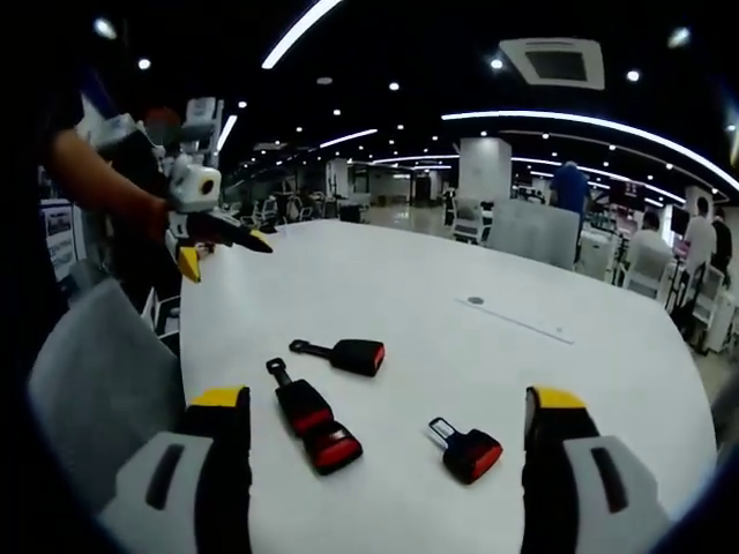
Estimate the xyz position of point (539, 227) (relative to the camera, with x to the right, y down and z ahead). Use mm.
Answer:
(751, -260, 932)

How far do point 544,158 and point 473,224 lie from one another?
14.034ft

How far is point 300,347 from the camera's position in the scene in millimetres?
373

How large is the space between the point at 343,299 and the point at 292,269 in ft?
0.96

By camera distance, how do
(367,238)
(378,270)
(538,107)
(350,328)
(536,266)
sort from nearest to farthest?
(350,328), (378,270), (536,266), (367,238), (538,107)

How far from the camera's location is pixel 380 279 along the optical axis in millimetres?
673

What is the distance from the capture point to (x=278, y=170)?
5.64m

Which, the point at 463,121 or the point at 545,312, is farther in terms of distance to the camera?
the point at 463,121

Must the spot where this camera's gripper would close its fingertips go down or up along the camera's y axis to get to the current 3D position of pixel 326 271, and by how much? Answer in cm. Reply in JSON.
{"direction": "up", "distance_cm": 9.9}

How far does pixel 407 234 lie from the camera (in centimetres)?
130.8

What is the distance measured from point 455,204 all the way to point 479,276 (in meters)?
2.53

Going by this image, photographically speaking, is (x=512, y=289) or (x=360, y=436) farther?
(x=512, y=289)

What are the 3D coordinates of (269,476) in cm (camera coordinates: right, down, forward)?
(-10.9, 19.4, 17.0)

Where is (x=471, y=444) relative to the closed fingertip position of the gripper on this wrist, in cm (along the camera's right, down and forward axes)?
(8.8, 9.6, 6.2)

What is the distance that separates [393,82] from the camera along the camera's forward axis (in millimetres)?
2923

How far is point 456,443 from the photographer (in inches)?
7.60

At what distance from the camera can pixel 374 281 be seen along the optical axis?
0.67 meters

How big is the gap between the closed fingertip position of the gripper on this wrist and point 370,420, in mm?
162

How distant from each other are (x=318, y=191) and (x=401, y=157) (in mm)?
2351

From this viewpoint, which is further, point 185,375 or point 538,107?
point 538,107

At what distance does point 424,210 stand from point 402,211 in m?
0.53

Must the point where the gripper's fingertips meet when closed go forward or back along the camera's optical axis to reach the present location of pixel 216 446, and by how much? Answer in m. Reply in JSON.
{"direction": "back", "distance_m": 0.072}

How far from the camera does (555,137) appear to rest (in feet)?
11.43

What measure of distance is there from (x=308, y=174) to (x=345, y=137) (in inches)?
55.97

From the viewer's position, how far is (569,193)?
1.80m

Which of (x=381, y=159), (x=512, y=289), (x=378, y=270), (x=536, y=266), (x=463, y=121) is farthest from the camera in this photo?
(x=381, y=159)

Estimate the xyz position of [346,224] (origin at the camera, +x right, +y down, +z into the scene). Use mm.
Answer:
(-213, -409, 1636)
